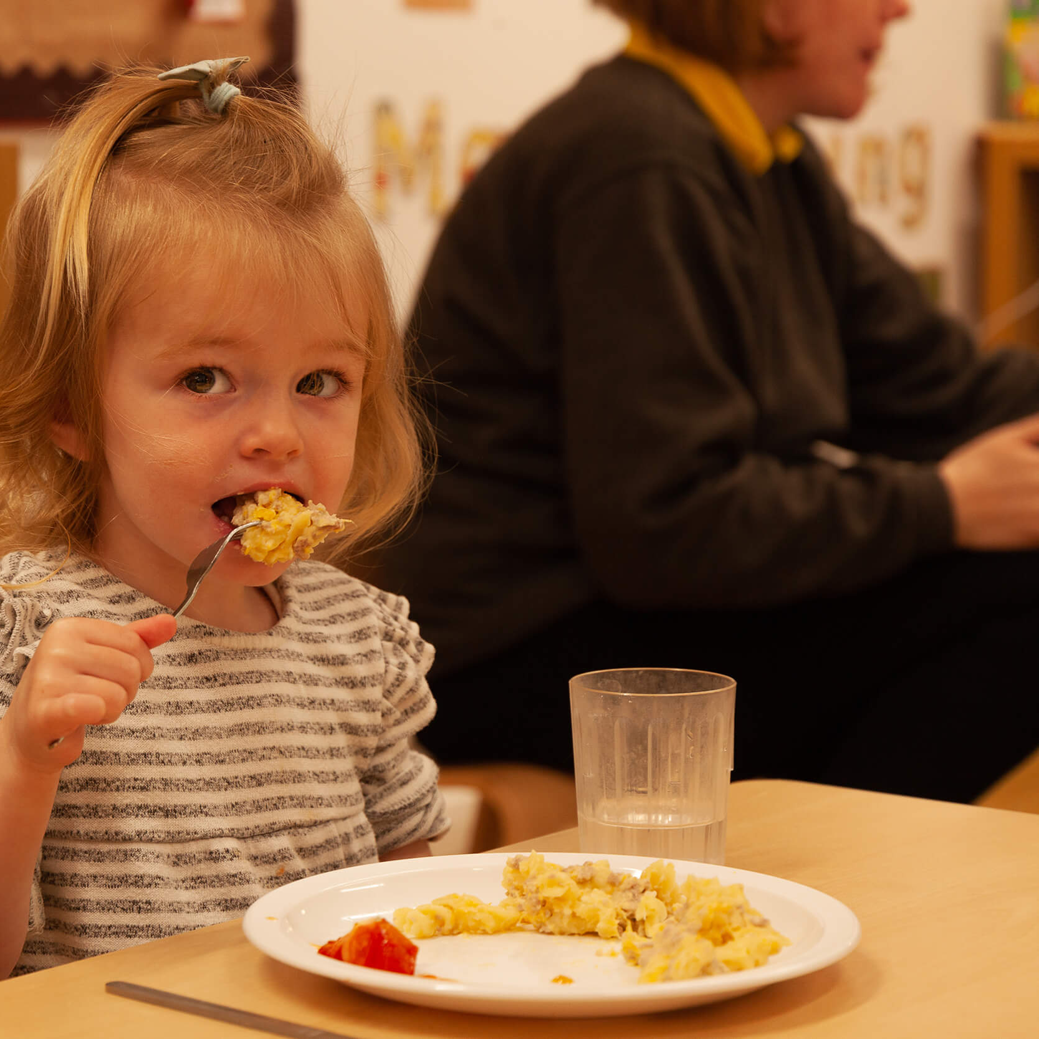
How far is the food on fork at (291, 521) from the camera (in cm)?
124.0
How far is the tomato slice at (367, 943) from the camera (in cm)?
106.0
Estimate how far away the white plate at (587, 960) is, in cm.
107.9
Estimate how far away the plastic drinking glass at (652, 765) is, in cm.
117.5
